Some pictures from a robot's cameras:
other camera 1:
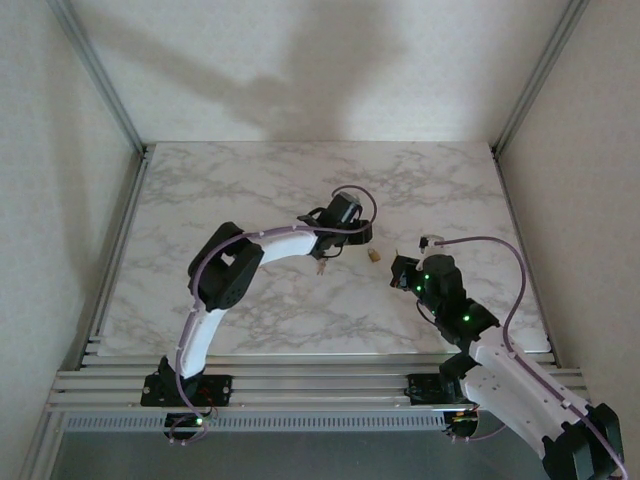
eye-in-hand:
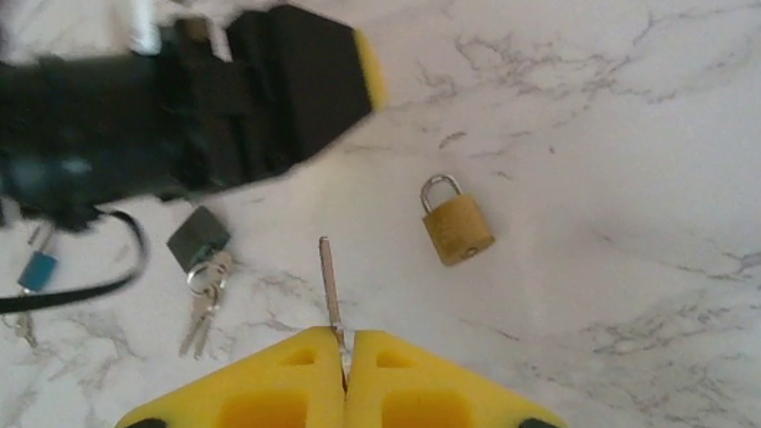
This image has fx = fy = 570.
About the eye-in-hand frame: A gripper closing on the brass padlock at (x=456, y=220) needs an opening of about 1.0 inches.
